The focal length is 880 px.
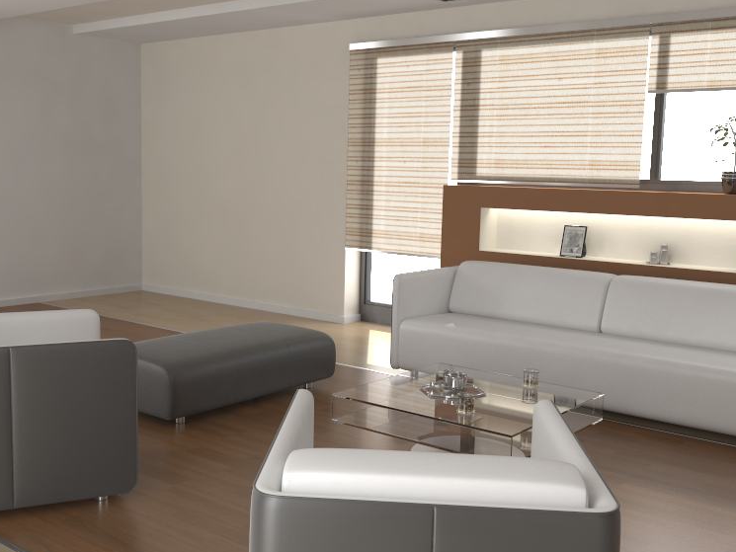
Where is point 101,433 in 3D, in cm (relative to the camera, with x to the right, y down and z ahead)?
(-101, 60, 326)

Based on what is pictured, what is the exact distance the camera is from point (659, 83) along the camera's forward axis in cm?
570

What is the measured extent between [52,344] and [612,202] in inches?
155

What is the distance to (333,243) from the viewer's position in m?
7.45

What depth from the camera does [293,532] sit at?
177cm

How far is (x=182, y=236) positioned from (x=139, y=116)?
1.35m

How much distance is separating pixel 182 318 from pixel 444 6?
332cm

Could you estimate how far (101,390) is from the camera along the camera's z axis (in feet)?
10.6

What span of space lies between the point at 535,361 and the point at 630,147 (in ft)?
5.80

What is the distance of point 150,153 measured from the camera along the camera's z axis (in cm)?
880

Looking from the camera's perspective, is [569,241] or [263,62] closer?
[569,241]

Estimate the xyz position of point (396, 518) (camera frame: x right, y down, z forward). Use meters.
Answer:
(0.06, 0.49, 1.76)

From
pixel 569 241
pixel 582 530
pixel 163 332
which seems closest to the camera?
pixel 582 530

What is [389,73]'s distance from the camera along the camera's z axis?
22.7 ft

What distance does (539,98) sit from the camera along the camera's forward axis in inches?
244

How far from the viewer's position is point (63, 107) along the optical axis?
8106 mm

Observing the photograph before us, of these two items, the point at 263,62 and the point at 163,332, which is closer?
the point at 163,332

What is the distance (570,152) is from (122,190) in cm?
468

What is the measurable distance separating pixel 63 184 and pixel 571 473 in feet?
23.8

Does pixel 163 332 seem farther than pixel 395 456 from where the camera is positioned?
Yes

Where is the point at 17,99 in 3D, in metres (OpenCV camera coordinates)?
(-3.15, -1.59, 7.72)

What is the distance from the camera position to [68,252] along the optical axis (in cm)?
830

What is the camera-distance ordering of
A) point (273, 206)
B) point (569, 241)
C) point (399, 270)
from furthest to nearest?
point (273, 206) > point (399, 270) > point (569, 241)
